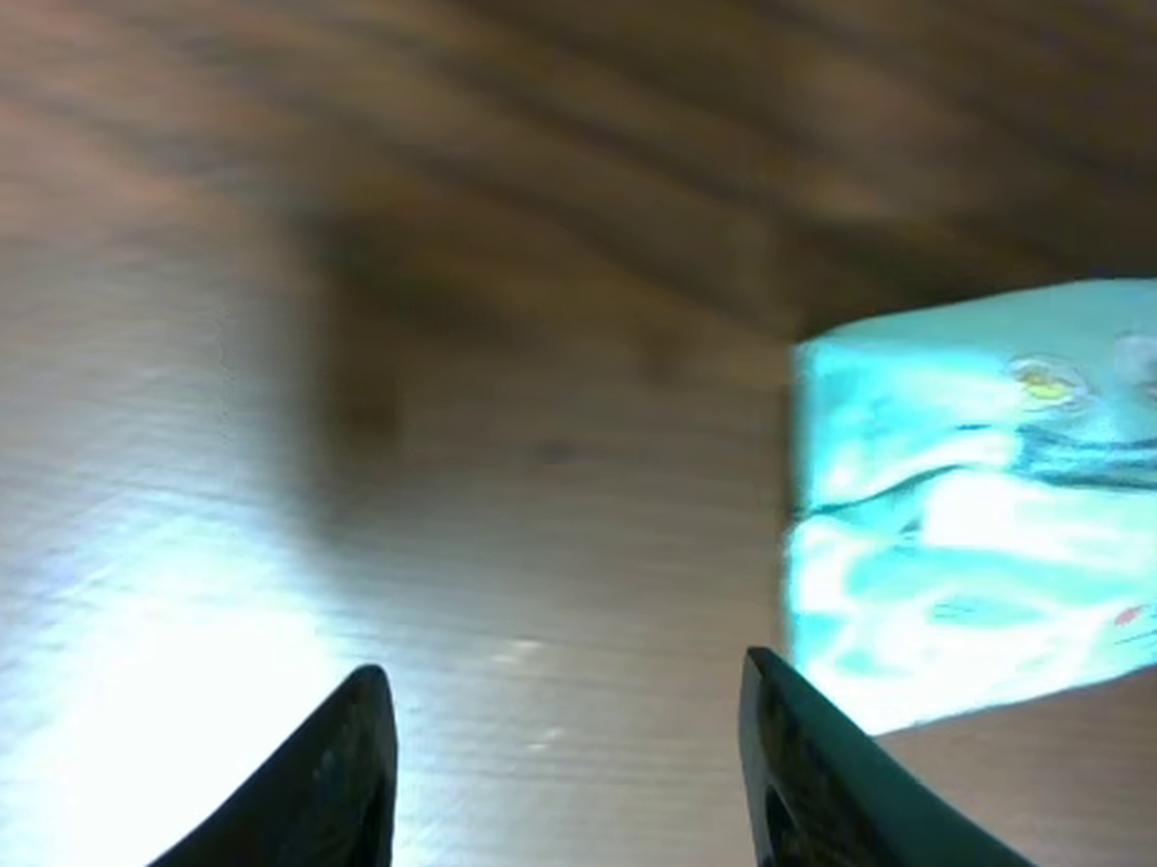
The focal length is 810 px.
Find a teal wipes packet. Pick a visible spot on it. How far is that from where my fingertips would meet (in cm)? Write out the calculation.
Where the fingertips would meet: at (545, 729), depth ≈ 9.5 cm
Teal wipes packet: at (1073, 443), depth ≈ 12.8 cm
Forward = object depth - fingertip depth = 12.8 - 9.5 = 3.3 cm
Right of the fingertips ≈ 8.4 cm
Down from the fingertips ≈ -3.3 cm
Straight-line distance = √(forward² + right² + down²) = √(3.3² + 8.4² + (-3.3)²) = 9.6 cm
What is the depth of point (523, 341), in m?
0.13
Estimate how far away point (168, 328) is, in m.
0.12
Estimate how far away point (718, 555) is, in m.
0.14
